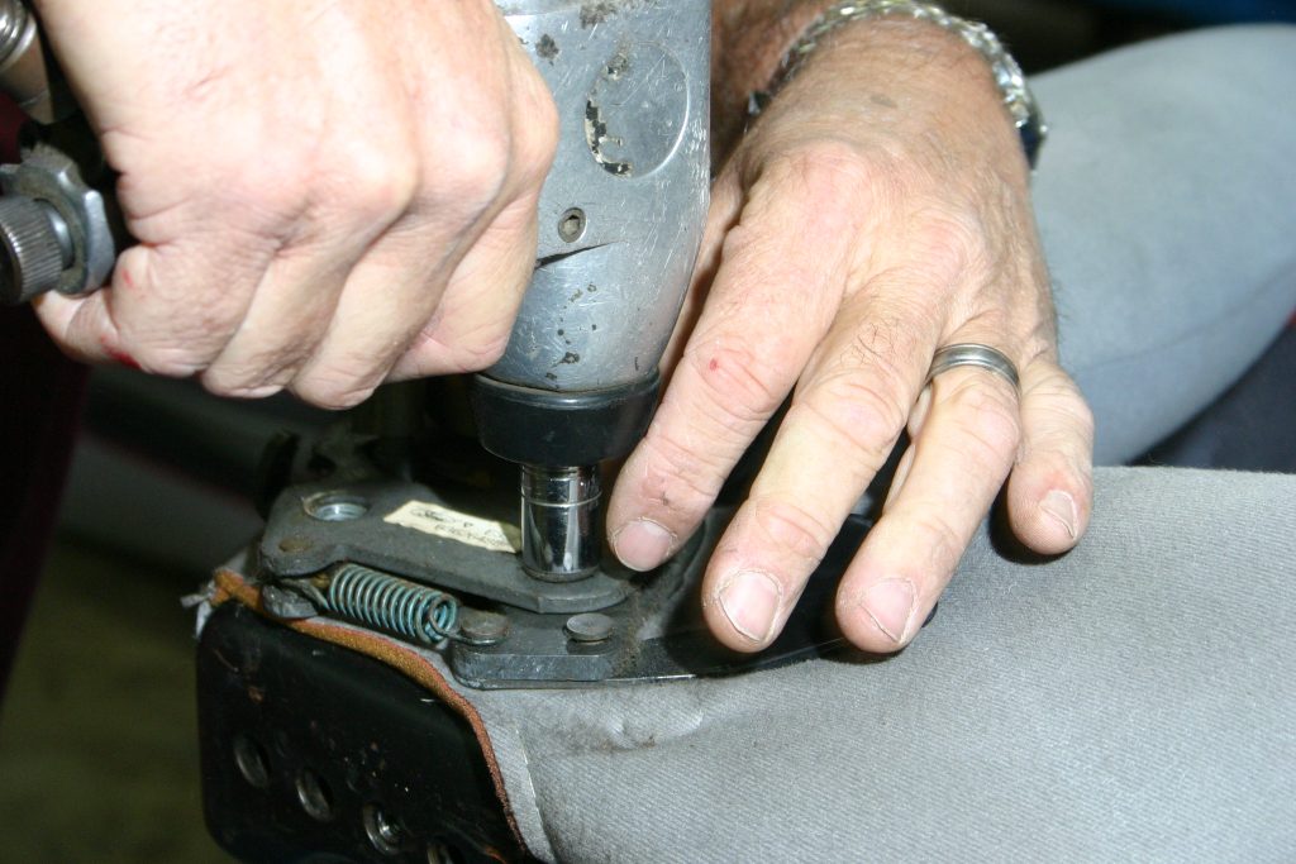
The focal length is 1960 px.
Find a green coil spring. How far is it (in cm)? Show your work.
Position in the image: (391, 604)
Edge pixels: (329, 585), (454, 625)
Size in the image = sqrt((454 - 329)**2 + (625 - 585)**2) = 131 px
True size ~ 3.2 cm
Distance from the camera = focal length * true size / size in the image = 1960 * 3.2 / 131 = 47.9 cm
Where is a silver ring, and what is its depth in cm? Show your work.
Position in the image: (973, 361)
Edge pixels: (932, 358), (1016, 367)
Size in the image = sqrt((1016 - 932)**2 + (367 - 358)**2) = 84 px
True size ~ 2.1 cm
Distance from the camera = focal length * true size / size in the image = 1960 * 2.1 / 84 = 49.0 cm
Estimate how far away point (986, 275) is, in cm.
51.7
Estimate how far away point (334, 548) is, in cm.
48.5
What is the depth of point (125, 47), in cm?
34.7
